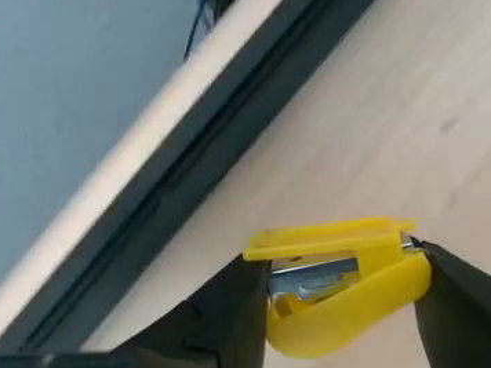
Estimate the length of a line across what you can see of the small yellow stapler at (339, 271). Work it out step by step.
True size ~ 2.5 cm
Endpoints: (326, 223), (358, 336)
Apparent size = sqrt((358 - 326)**2 + (336 - 223)**2) = 117 px
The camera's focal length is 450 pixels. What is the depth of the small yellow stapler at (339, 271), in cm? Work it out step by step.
Distance = focal length * true size / apparent size = 450 * 2.5 / 117 = 9.6 cm
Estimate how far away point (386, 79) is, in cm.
13.7
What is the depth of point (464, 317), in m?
0.08
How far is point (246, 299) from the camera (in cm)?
7.6
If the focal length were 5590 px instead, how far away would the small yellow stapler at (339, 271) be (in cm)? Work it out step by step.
Distance = focal length * true size / apparent size = 5590 * 2.5 / 117 = 119.4 cm
